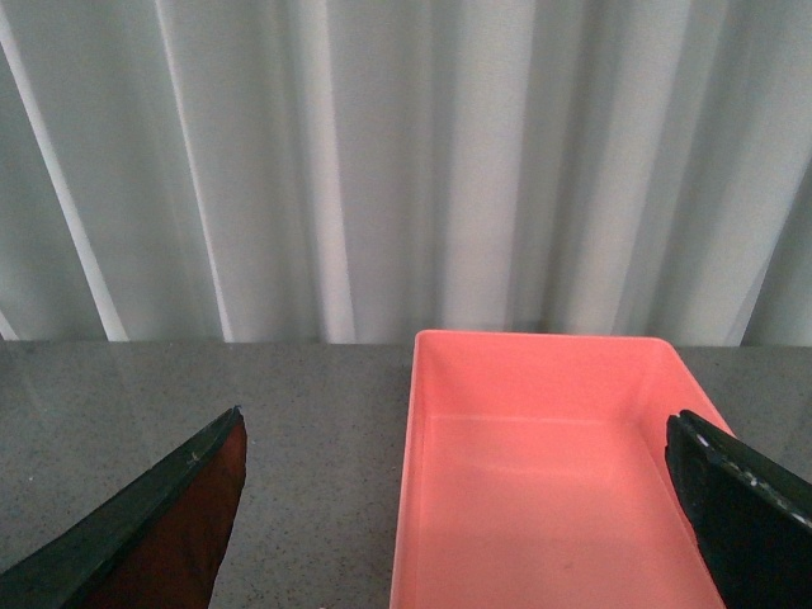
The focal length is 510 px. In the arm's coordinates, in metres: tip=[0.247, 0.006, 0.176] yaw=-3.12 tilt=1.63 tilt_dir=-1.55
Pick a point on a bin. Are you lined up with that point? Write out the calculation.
Bin: pixel (547, 481)
Spot straight below the gripper: below the image
Error right in the image ≈ 0.117 m
Error up in the image ≈ 0.270 m
Image right, in the arm's axes = (cos(yaw), sin(yaw)) = (cos(-3.12), sin(-3.12)) = (-1.000, -0.022)
Image up, in the arm's axes = (-sin(yaw), cos(yaw)) = (0.022, -1.000)
Move = error right × image right + error up × image up = 0.117 × (-1.000, -0.022) + 0.270 × (0.022, -1.000) = (-0.111, -0.273) m
New position = tip + move = (0.247, 0.006) + (-0.111, -0.273) = (0.136, -0.267) m
Length of the move = √((-0.111)² + (-0.273)²) = 0.295 m
Lined up (within 0.02 m)? 0.295 ≥ 0.02, so no
